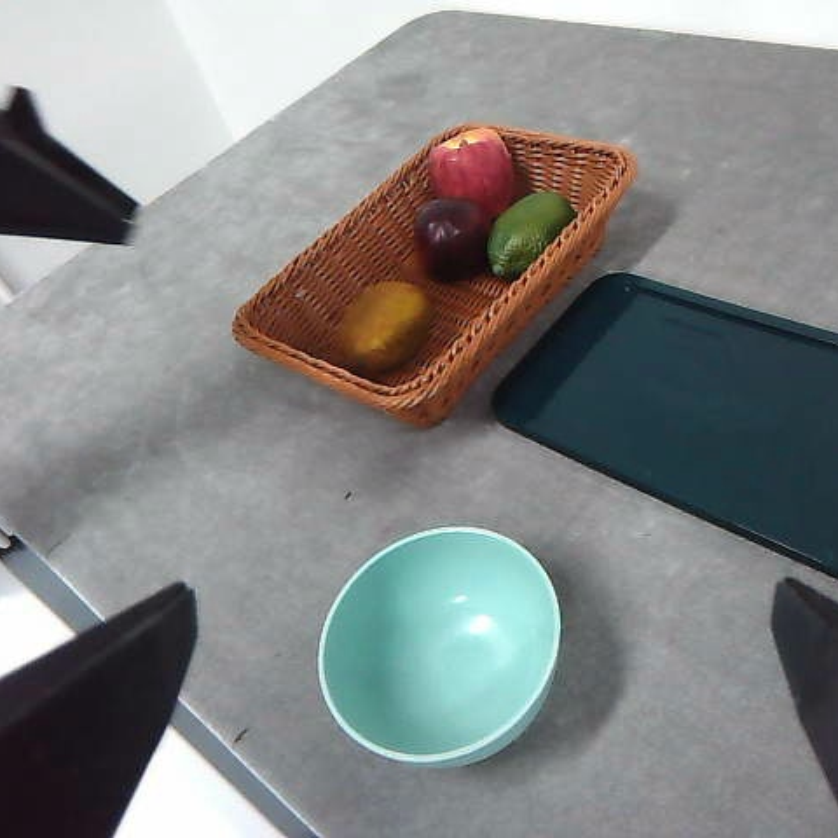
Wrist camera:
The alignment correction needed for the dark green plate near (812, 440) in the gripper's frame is 194 mm right and 109 mm down.
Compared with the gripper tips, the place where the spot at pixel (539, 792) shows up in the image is lower.
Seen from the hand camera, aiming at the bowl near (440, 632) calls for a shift down.
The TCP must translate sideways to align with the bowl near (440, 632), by 24 mm left.
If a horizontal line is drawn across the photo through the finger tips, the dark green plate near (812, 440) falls above it.
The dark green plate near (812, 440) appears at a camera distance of 465 mm.
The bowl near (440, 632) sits 427 mm from the camera.
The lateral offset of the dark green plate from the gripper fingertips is 194 mm right.
